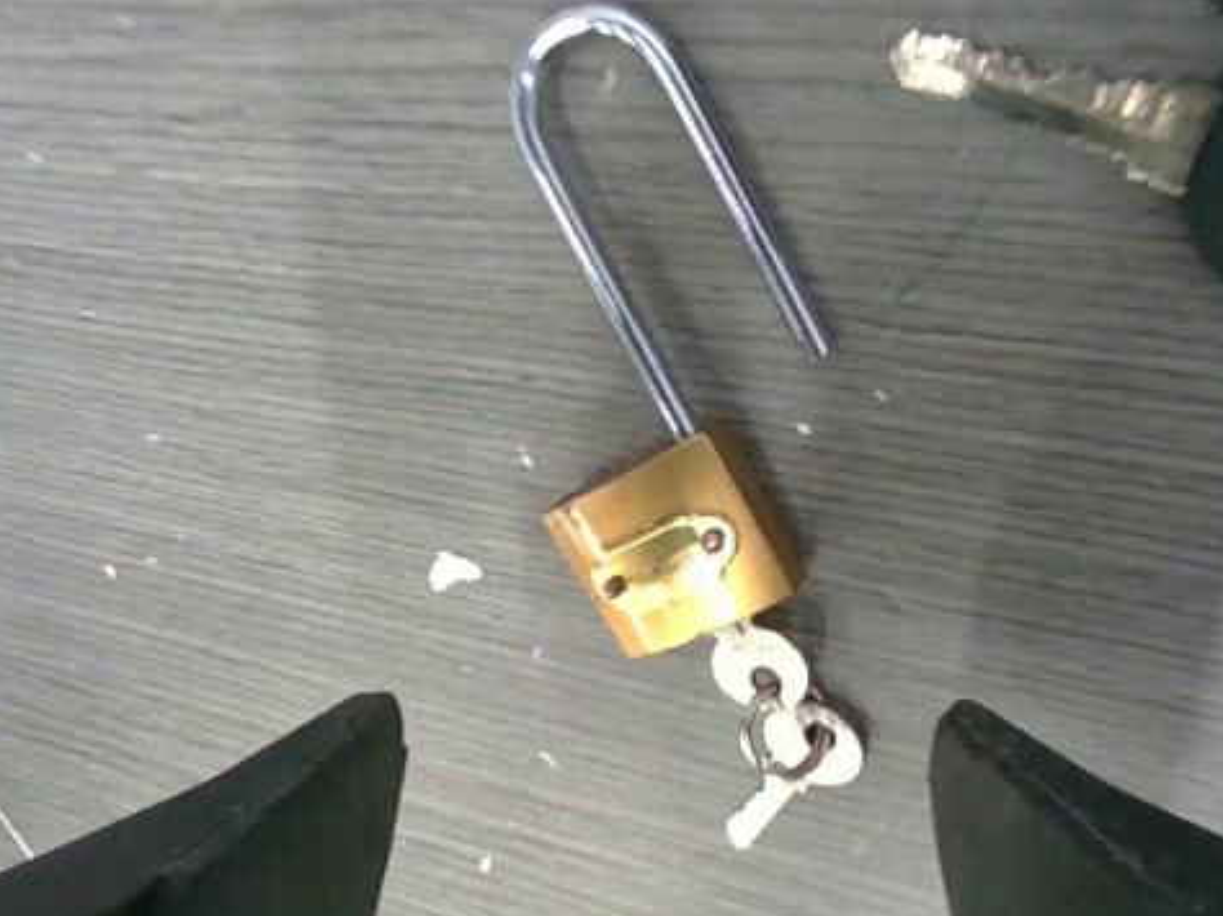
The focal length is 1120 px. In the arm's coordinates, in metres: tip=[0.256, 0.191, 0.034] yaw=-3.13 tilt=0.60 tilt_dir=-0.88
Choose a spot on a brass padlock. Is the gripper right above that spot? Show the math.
Brass padlock: at (674, 543)
Spot straight below the gripper: (714, 657)
Error right in the picture: about -0.004 m
Error up in the picture: about 0.019 m
Picture right, in the arm's axes = (cos(yaw), sin(yaw)) = (cos(-3.13), sin(-3.13)) = (-1.000, -0.012)
Picture up, in the arm's axes = (-sin(yaw), cos(yaw)) = (0.012, -1.000)
Move = error right * picture right + error up * picture up = -0.004 * (-1.000, -0.012) + 0.019 * (0.012, -1.000) = (0.004, -0.019) m
New position = tip + move = (0.256, 0.191) + (0.004, -0.019) = (0.260, 0.172) m
Length of the move = sqrt(0.004^2 + (-0.019)^2) = 0.019 m
Lined up (within 0.02 m)? 0.019 < 0.02, so yes
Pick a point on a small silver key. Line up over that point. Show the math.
Small silver key: at (1131, 117)
Spot straight below the gripper: (714, 657)
Error right in the picture: about 0.048 m
Error up in the picture: about 0.074 m
Picture right, in the arm's axes = (cos(yaw), sin(yaw)) = (cos(-3.13), sin(-3.13)) = (-1.000, -0.012)
Picture up, in the arm's axes = (-sin(yaw), cos(yaw)) = (0.012, -1.000)
Move = error right * picture right + error up * picture up = 0.048 * (-1.000, -0.012) + 0.074 * (0.012, -1.000) = (-0.047, -0.075) m
New position = tip + move = (0.256, 0.191) + (-0.047, -0.075) = (0.209, 0.116) m
Length of the move = sqrt((-0.047)^2 + (-0.075)^2) = 0.089 m
Already lined up (within 0.02 m)? 0.089 >= 0.02, so no
